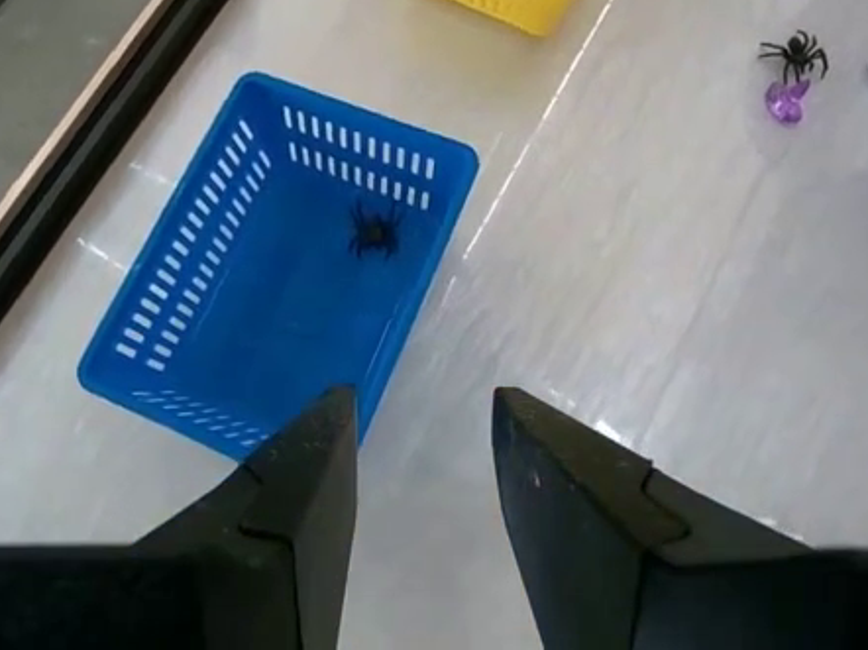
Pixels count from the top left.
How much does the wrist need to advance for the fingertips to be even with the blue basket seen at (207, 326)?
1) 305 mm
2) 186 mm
2)
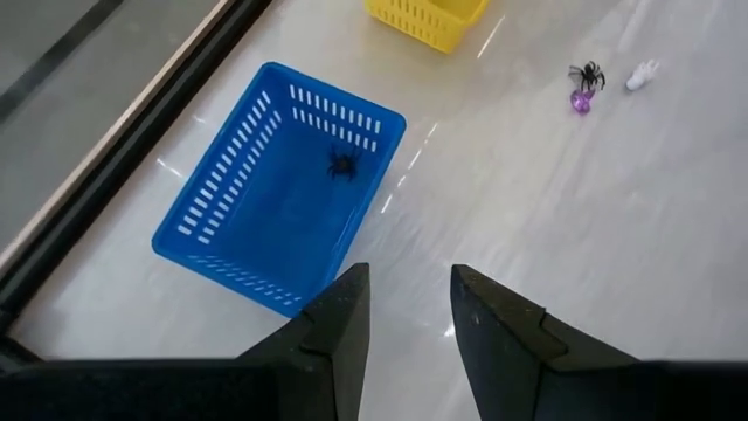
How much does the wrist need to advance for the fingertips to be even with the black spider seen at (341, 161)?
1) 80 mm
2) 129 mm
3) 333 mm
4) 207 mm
4)
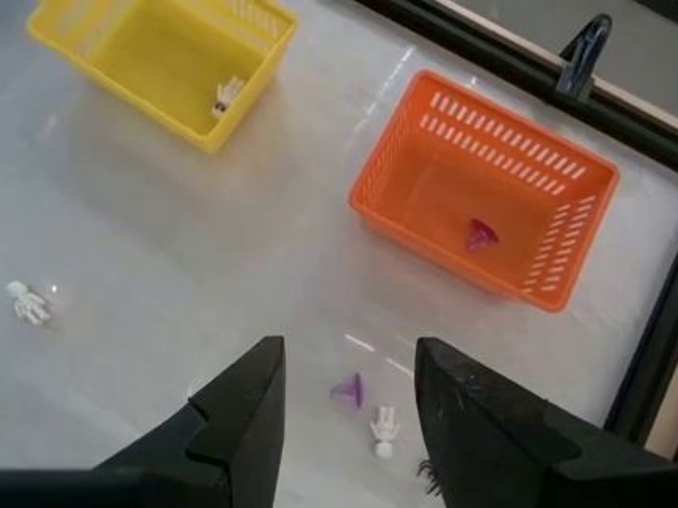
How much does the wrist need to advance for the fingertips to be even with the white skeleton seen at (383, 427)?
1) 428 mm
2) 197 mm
2)
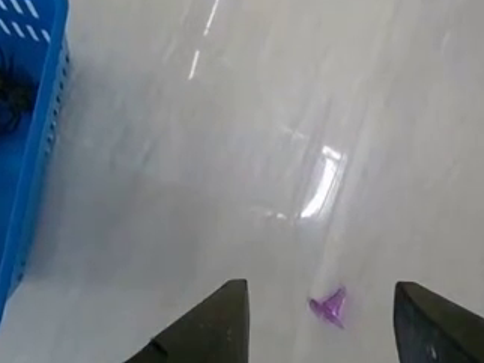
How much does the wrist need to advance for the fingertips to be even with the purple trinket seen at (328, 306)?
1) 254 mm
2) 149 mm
2)
